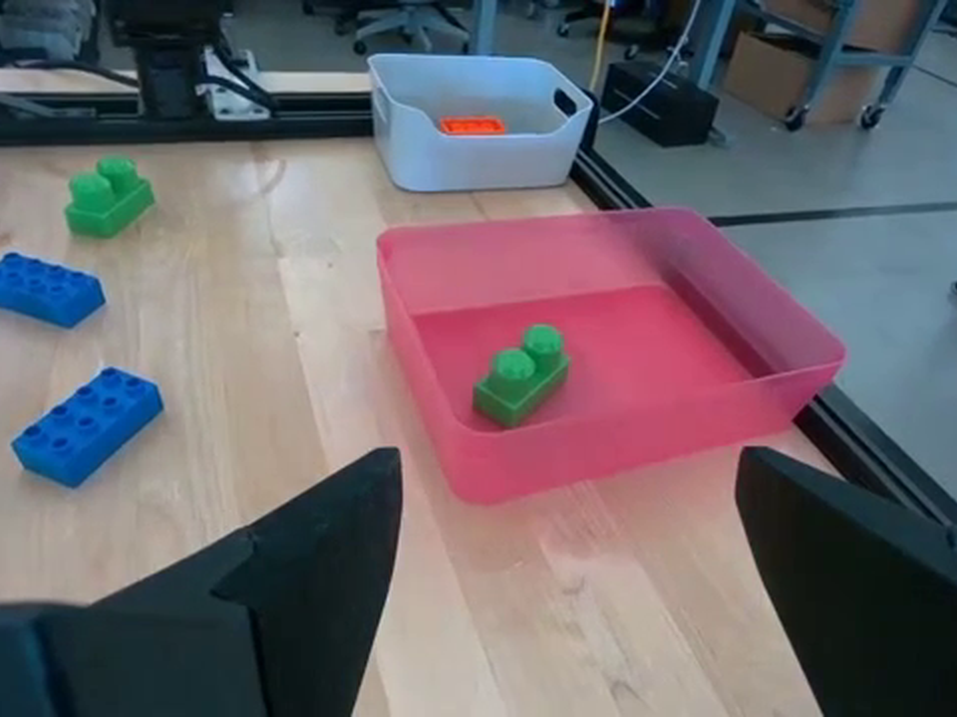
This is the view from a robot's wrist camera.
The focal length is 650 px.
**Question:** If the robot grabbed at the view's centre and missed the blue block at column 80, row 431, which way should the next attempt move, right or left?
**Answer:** left

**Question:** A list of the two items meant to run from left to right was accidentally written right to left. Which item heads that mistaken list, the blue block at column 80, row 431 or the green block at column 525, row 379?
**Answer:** the green block

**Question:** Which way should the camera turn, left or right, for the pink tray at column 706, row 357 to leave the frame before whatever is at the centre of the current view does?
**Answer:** left

